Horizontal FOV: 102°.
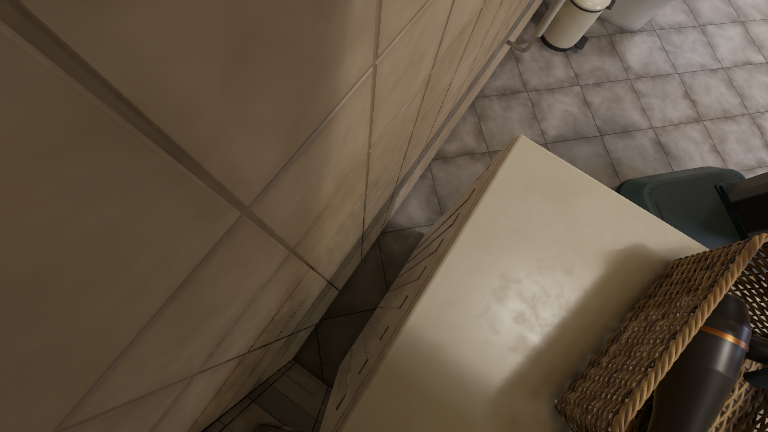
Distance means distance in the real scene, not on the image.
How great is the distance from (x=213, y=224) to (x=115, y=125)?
0.09 m

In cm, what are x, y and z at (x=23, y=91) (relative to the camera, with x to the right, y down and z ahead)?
(-8.7, -3.0, 7.5)

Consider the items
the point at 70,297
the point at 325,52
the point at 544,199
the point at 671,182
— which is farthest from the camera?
the point at 671,182

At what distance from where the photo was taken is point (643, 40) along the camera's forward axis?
177.2 centimetres

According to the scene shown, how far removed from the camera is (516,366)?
443 millimetres

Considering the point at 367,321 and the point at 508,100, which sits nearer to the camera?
the point at 367,321

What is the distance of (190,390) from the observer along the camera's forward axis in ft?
1.06

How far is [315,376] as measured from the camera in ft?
3.83

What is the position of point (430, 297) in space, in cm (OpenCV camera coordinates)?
(6.9, 12.0, 46.0)

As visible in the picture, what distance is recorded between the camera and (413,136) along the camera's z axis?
615 mm

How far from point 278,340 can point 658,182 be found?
1463 millimetres

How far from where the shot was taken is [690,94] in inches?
66.51

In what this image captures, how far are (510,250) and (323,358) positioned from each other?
3.118ft

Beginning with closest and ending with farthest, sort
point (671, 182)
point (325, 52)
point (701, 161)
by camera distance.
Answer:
1. point (325, 52)
2. point (671, 182)
3. point (701, 161)

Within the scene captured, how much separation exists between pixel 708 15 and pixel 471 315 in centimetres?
266.7

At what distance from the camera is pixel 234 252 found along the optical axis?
22.5 cm

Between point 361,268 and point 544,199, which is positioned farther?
point 361,268

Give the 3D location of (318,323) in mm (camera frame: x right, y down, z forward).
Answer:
(-256, 419, 1218)

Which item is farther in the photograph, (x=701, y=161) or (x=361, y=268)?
(x=701, y=161)

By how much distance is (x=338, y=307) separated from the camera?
1241mm

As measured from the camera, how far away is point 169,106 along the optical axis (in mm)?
112

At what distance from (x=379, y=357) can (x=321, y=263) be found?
189 mm

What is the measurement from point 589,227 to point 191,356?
0.57 meters
